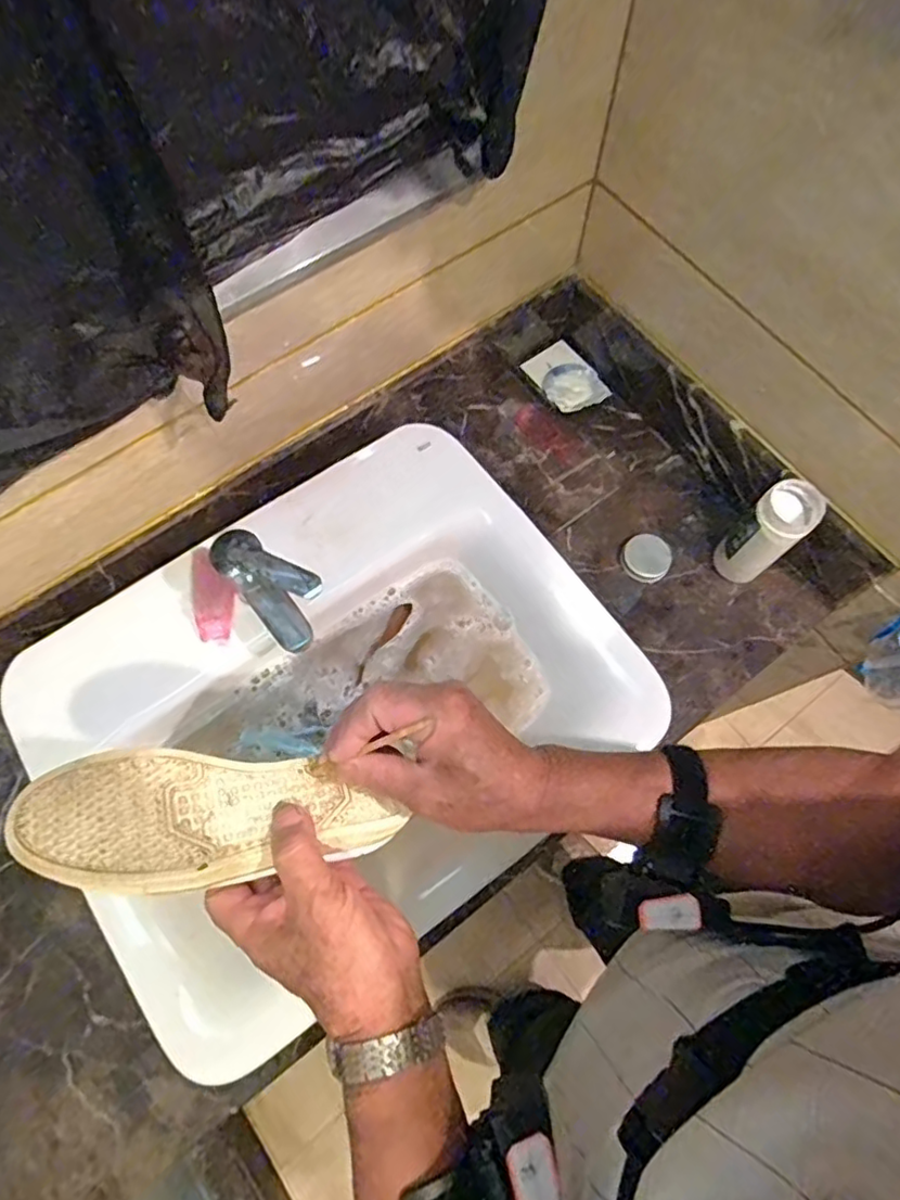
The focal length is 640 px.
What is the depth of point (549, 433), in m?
0.85
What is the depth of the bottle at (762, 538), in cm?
72.3
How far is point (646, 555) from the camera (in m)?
0.78
